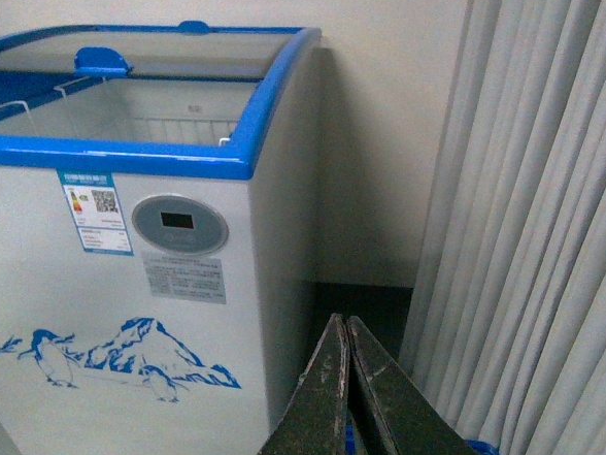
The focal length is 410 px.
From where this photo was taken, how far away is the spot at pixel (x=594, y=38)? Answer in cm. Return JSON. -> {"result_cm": 39.7}
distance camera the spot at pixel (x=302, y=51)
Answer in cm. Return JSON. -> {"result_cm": 70.6}
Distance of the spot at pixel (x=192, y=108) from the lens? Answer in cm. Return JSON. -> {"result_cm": 95.3}
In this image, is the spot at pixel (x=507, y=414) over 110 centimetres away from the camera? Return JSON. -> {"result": false}
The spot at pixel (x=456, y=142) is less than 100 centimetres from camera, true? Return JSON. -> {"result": true}
